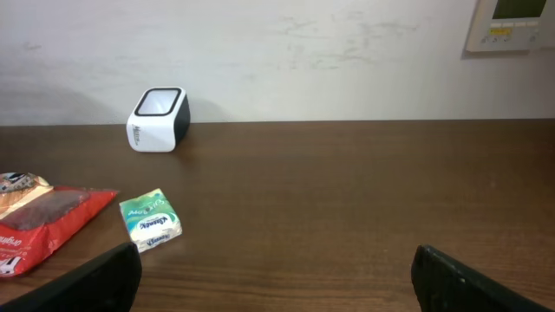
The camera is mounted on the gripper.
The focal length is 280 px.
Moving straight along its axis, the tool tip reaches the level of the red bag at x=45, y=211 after 0.20 meters.
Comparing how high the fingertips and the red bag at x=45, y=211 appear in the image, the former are lower.
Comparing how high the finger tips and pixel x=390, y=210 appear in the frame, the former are lower.
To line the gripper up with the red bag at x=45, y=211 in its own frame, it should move 0.27 meters left and 0.13 meters down.
